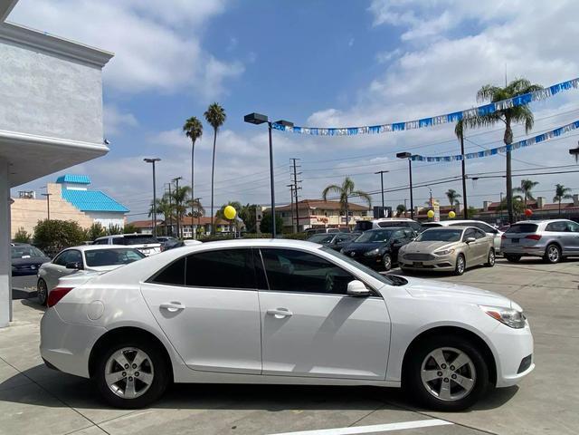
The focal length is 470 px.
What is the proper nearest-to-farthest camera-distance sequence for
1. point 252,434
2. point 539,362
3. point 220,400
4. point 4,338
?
point 252,434, point 220,400, point 539,362, point 4,338

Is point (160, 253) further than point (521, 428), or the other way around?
point (160, 253)

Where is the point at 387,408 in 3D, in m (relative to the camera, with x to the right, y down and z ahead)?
(0.89, 1.72, 4.27)

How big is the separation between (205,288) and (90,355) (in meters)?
1.24

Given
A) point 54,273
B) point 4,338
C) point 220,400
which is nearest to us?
point 220,400

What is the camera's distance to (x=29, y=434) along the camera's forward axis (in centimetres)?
396

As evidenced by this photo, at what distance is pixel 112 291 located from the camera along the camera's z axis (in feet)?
14.8

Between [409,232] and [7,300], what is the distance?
13.6 meters

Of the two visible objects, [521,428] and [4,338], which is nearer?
[521,428]

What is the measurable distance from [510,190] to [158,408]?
2980 centimetres

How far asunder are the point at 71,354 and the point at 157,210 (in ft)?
204

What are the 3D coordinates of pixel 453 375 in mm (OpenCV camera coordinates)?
(1456, 1399, 4188)

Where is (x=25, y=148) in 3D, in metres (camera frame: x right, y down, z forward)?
(-4.52, -1.19, 8.10)

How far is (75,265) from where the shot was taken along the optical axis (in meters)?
10.5

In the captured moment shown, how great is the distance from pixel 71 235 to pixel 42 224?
3.22 m

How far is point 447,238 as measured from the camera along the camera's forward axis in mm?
14656

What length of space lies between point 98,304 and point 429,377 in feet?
10.2

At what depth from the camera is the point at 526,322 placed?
449 cm

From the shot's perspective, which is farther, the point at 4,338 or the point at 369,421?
the point at 4,338

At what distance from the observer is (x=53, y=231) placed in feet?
152

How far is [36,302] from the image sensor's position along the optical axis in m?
12.1

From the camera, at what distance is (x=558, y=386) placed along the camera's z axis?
4.75 meters

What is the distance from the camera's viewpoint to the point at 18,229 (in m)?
58.0
